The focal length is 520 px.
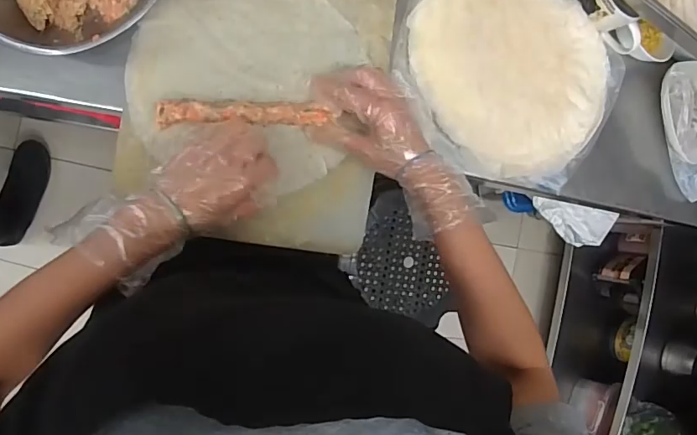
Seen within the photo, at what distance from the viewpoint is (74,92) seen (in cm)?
44.9

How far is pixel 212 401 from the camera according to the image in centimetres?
21.9

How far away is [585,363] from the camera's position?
4.963ft

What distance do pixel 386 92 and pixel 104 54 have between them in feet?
0.914

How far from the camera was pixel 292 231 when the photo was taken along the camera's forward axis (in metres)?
0.510

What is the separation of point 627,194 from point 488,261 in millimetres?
331

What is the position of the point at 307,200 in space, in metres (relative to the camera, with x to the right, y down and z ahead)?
(-0.040, -0.016, 0.506)

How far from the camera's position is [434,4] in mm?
520

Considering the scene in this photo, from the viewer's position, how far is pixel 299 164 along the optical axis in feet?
1.618

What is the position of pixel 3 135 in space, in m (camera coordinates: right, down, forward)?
(-0.913, -0.207, 1.135)

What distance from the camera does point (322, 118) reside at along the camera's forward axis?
485mm

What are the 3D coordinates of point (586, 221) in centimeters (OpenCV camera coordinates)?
(53.6, 1.5, 107.5)

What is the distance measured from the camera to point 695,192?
0.661m

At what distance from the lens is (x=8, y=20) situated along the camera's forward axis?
1.301 ft
